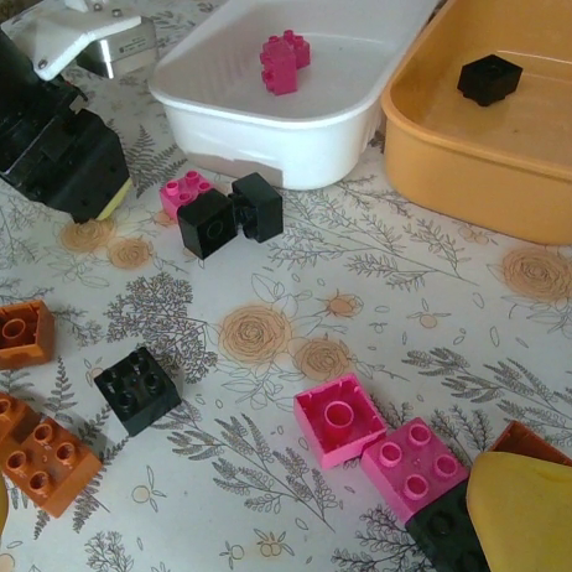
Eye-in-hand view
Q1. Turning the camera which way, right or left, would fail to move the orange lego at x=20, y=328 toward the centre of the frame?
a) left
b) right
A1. b

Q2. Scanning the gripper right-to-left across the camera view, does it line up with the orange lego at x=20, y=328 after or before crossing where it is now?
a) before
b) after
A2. b

